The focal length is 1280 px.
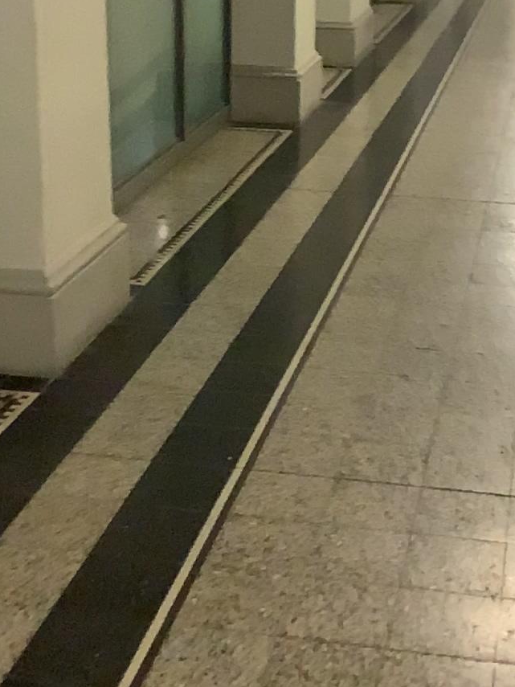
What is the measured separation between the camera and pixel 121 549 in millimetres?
2753

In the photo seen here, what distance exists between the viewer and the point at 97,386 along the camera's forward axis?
3522 millimetres

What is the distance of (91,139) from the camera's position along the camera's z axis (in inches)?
147

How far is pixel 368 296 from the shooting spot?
413 cm

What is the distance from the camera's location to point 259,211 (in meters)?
4.91

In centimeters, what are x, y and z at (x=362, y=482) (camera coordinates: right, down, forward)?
(24, 32, 302)

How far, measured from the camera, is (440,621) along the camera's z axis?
8.24 ft

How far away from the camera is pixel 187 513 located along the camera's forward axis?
290 cm

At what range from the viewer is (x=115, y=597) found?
2.59m

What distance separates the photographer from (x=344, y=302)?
4076mm
